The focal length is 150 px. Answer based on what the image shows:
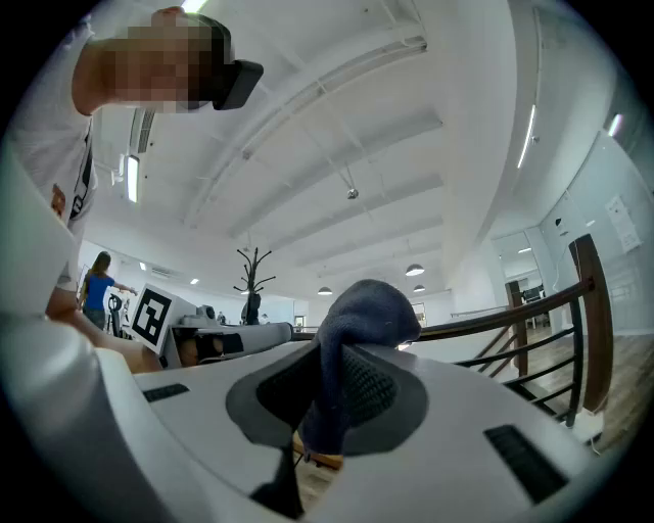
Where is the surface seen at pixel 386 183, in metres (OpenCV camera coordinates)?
(1.466, -2.124, 3.598)

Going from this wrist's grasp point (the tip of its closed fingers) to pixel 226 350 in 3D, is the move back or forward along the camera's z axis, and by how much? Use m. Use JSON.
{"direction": "forward", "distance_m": 0.021}

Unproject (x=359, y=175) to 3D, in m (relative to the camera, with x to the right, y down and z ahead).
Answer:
(0.704, -2.181, 3.395)

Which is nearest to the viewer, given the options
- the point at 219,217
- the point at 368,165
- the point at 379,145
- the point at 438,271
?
the point at 379,145

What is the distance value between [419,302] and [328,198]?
754.9cm

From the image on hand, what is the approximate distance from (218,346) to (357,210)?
474.1cm

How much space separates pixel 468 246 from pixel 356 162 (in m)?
3.515

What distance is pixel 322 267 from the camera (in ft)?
24.425

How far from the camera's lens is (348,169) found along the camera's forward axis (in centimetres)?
308.0

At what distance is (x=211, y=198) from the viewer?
303.5 cm

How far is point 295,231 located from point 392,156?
379.5 cm

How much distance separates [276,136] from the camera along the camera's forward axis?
2303 mm

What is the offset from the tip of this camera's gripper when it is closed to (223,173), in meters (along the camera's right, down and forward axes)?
(-2.163, -1.933, 2.401)

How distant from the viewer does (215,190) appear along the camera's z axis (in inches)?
113.03

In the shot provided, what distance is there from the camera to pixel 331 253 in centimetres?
643.7

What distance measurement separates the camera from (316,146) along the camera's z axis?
2.635 metres

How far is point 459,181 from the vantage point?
8.009 ft

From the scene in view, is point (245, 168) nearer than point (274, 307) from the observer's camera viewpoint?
Yes

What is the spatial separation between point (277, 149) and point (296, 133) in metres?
0.516

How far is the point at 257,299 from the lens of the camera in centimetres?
138.6

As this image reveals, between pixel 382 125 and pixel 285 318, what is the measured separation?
815.6 centimetres

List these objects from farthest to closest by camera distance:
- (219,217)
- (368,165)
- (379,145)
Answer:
(219,217)
(368,165)
(379,145)

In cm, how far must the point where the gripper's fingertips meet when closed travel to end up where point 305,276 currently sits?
773.2

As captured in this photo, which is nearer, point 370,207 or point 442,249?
point 370,207

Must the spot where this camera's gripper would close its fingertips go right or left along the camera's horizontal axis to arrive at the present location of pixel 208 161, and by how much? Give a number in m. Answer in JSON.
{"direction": "left", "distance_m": 2.382}

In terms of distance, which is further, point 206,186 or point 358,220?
point 358,220

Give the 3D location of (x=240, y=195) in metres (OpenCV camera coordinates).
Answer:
(-2.310, -1.807, 3.482)
